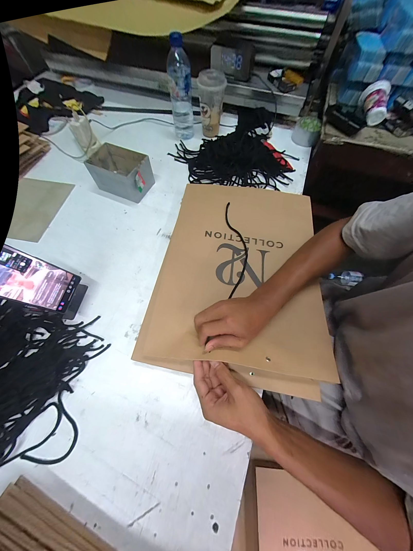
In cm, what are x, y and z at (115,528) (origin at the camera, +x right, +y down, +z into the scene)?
(-13.0, 36.1, 26.4)

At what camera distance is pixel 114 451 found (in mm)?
299

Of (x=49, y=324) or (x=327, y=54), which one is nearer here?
(x=49, y=324)

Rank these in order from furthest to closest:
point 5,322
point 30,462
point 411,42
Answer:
1. point 411,42
2. point 5,322
3. point 30,462

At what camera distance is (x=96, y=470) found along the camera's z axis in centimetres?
29.0

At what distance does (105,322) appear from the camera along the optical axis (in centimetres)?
38.7

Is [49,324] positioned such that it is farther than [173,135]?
No

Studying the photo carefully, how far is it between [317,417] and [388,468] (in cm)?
15.0

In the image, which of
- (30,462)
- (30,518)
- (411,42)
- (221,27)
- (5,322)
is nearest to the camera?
(30,518)

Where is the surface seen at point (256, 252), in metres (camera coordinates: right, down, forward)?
(0.115, -0.053, 0.424)

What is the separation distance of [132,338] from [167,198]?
15.18 inches

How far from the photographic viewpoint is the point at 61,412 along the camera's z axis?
1.055 ft

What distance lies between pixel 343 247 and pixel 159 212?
17.13 inches

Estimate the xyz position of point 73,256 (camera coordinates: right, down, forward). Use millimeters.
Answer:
(-324, -45, 450)

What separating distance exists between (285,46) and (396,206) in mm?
726

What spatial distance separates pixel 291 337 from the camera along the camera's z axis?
1.124 ft

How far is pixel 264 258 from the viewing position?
41.9cm

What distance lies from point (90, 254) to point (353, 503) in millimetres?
613

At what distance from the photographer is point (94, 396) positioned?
13.20 inches

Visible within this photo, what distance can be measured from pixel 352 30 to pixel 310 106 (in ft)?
0.56

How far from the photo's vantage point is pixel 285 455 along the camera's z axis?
0.777ft

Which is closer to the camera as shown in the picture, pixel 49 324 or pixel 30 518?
pixel 30 518

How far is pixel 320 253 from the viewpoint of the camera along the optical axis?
0.34m
